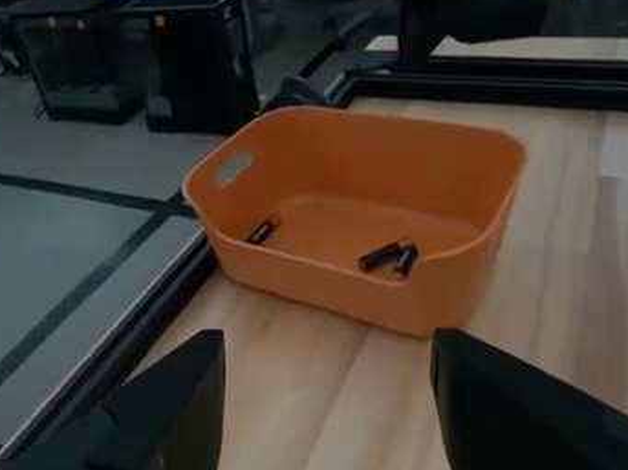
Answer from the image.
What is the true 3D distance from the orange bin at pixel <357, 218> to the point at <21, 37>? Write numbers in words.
two hundred ninety-four centimetres
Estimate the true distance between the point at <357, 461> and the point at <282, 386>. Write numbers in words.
seven centimetres
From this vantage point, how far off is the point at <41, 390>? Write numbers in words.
one hundred forty-eight centimetres
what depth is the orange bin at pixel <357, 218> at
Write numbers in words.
forty-seven centimetres
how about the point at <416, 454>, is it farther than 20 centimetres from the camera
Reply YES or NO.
YES
